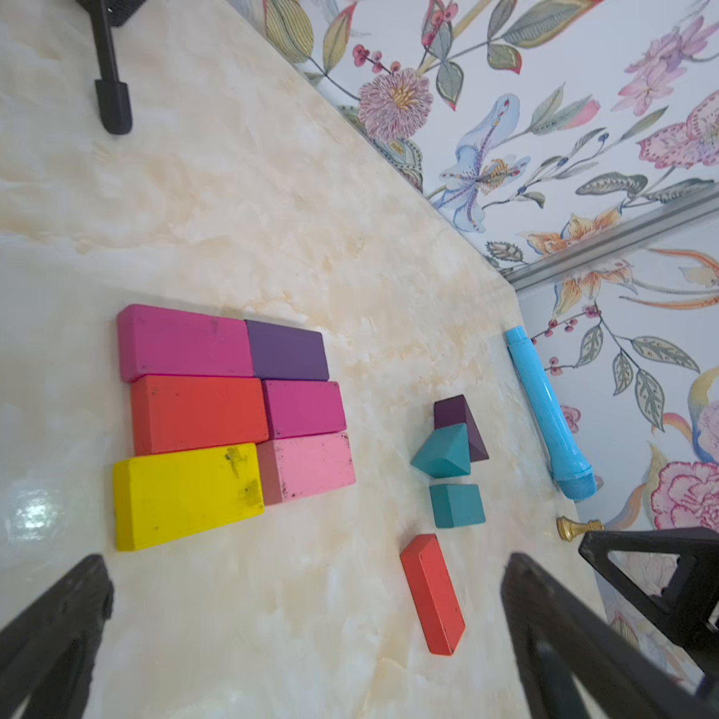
In this image, the yellow brick at 180,492 sits on the gripper's left.
The left/right displacement of the magenta brick at 168,340 relative to the tool tip is 0.060 m left.
To bring the jaws onto the magenta brick at 168,340 vertically in the wrist view, the gripper should travel 0.014 m up.
Measured at the fingertips, my distance to the teal block at 443,455 is 0.225 m.
